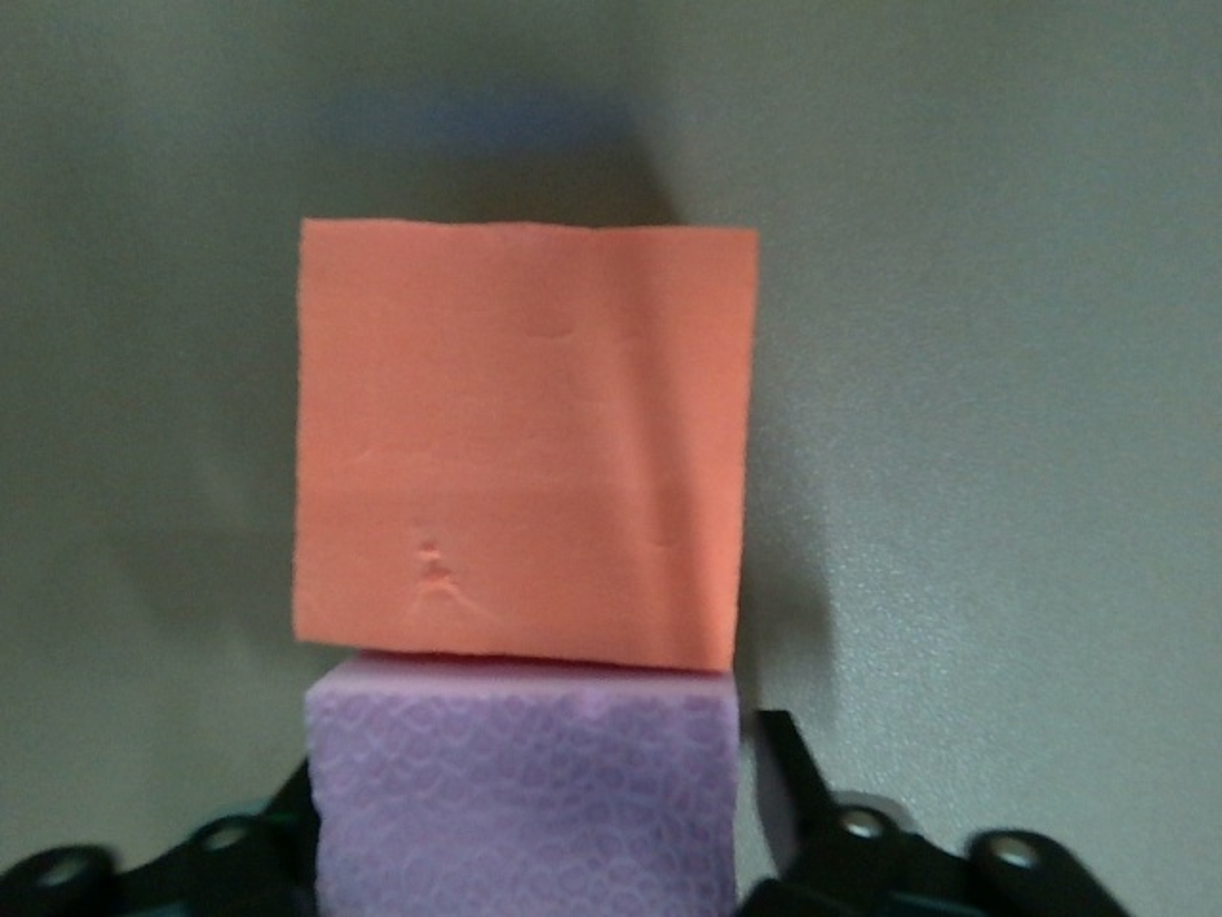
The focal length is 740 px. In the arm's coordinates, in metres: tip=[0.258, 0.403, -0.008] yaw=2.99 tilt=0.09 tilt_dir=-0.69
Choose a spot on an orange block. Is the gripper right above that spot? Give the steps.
Orange block: pixel (526, 440)
Going straight down, the gripper lands at: (566, 730)
Error right in the image ~ 0.004 m
Error up in the image ~ 0.067 m
Image right, in the arm's axes = (cos(yaw), sin(yaw)) = (cos(2.99), sin(2.99)) = (-0.989, 0.151)
Image up, in the arm's axes = (-sin(yaw), cos(yaw)) = (-0.151, -0.989)
Move = error right * image right + error up * image up = 0.004 * (-0.989, 0.151) + 0.067 * (-0.151, -0.989) = (-0.014, -0.066) m
Target = tip + move = (0.258, 0.403) + (-0.014, -0.066) = (0.244, 0.337) m
Length of the move = sqrt((-0.014)**2 + (-0.066)**2) = 0.067 m
Lined up (within 0.02 m)? 0.067 >= 0.02, so no
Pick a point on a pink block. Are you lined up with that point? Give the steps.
Pink block: pixel (526, 784)
Going straight down, the gripper lands at: (566, 730)
Error right in the image ~ 0.003 m
Error up in the image ~ 0.021 m (as if seen from straight overhead; perspective puts the point's pixel below the landing spot)
Image right, in the arm's axes = (cos(yaw), sin(yaw)) = (cos(2.99), sin(2.99)) = (-0.989, 0.151)
Image up, in the arm's axes = (-sin(yaw), cos(yaw)) = (-0.151, -0.989)
Move = error right * image right + error up * image up = 0.003 * (-0.989, 0.151) + 0.021 * (-0.151, -0.989) = (-0.006, -0.020) m
Target = tip + move = (0.258, 0.403) + (-0.006, -0.020) = (0.252, 0.383) m
Length of the move = sqrt((-0.006)**2 + (-0.020)**2) = 0.021 m
Lined up (within 0.02 m)? 0.021 >= 0.02, so no
